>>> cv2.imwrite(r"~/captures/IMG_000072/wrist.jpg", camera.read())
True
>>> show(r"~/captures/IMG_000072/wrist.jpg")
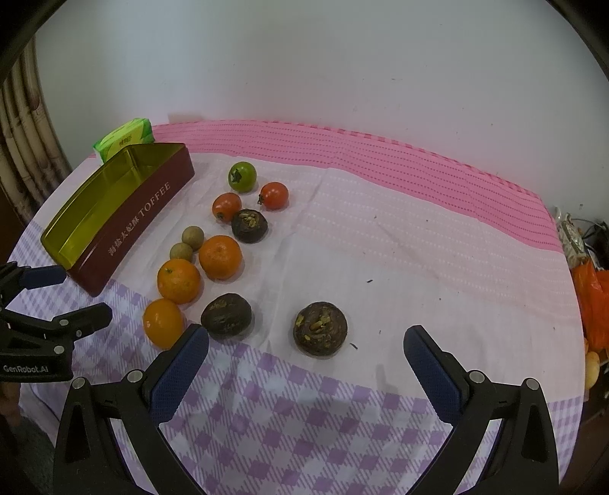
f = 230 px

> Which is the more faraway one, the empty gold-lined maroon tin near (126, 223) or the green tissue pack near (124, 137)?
green tissue pack
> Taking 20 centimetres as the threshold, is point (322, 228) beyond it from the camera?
yes
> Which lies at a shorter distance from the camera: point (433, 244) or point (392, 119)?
point (433, 244)
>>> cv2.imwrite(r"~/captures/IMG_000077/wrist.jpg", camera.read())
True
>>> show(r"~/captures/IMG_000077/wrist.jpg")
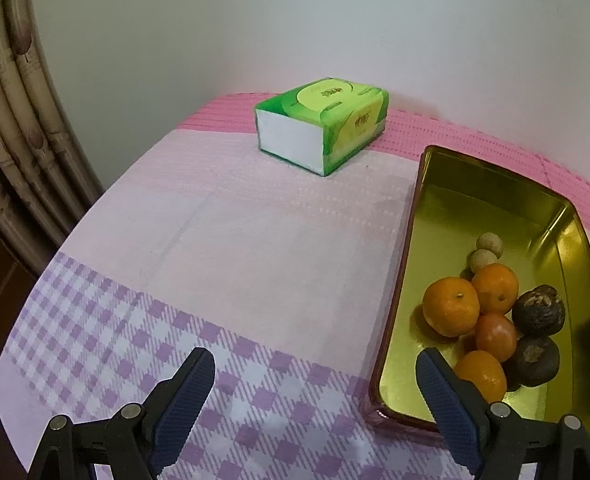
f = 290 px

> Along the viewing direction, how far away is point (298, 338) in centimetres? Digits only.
18.1
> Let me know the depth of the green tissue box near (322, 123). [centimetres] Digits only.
25.0
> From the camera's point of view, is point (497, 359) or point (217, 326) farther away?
point (217, 326)
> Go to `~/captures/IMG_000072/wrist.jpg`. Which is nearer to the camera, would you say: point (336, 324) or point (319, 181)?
point (336, 324)
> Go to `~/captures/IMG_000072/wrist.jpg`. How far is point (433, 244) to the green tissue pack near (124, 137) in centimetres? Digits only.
58.1
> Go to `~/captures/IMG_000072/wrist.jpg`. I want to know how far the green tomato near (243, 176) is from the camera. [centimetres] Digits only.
26.0
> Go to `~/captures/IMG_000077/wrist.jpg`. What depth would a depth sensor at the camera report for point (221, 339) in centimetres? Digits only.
18.2
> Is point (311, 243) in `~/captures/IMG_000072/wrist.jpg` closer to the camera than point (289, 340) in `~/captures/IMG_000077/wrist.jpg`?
no
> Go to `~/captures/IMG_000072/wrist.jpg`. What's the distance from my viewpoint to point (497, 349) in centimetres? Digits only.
16.6
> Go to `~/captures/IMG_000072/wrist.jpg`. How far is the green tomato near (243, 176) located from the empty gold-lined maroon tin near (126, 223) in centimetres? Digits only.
15.3
